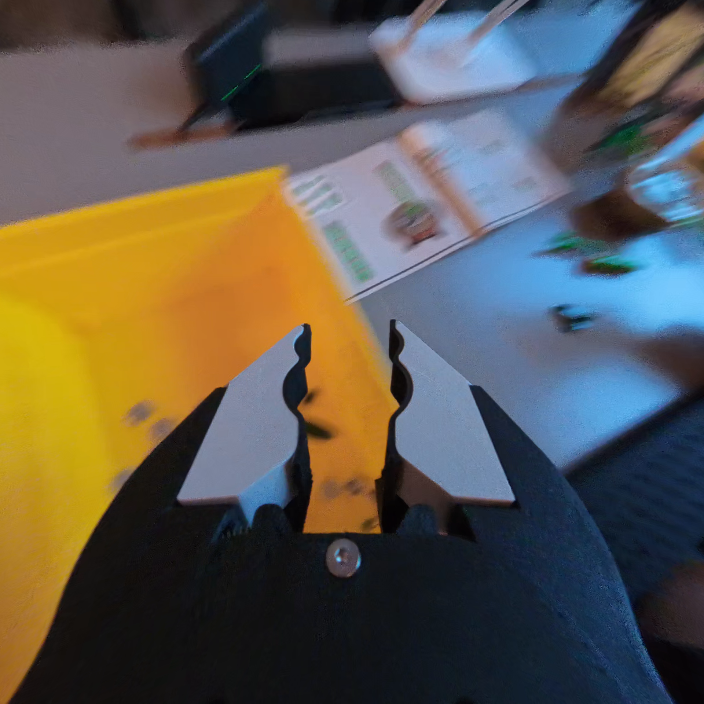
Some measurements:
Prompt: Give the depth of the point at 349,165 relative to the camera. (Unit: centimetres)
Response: 36.8

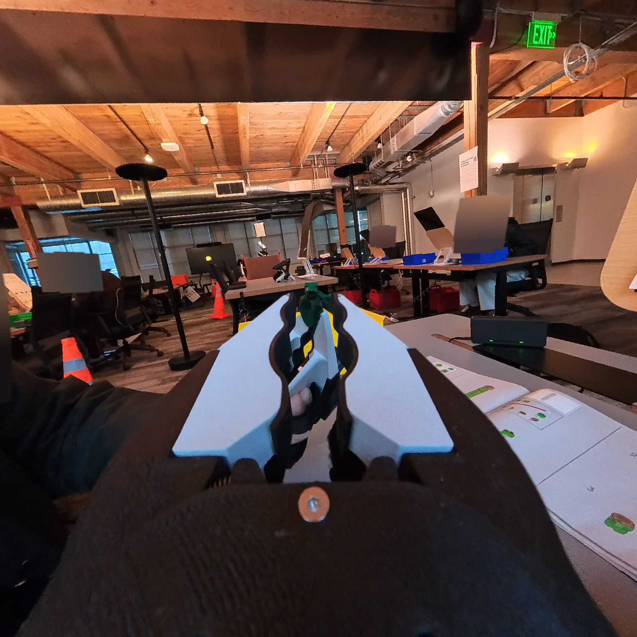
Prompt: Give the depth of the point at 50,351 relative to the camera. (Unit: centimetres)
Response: 197.3

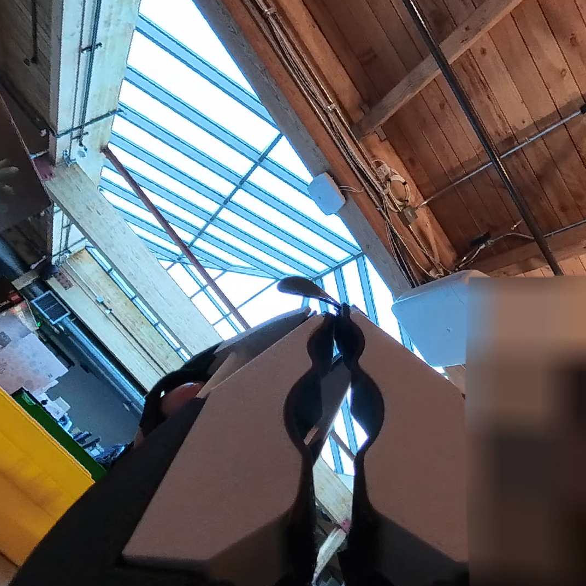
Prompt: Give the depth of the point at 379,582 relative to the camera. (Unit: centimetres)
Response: 11.5

